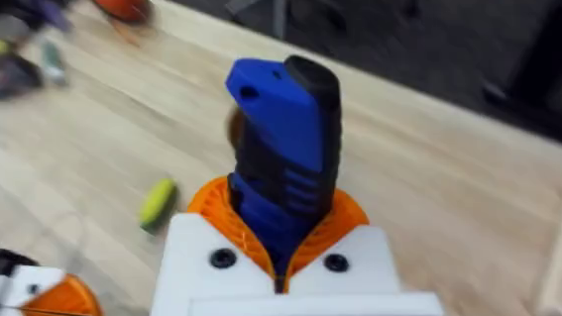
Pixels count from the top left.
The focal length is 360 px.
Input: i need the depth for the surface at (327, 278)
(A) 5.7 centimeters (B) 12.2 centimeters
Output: B
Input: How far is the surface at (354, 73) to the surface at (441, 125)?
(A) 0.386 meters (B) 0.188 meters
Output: B
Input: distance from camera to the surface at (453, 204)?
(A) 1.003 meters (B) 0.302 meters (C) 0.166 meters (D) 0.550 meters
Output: D
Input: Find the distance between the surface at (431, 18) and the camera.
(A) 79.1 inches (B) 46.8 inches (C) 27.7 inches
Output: A
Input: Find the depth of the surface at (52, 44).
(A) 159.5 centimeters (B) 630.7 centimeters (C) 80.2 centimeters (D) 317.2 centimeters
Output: C
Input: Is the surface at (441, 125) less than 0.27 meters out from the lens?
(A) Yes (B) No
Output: B
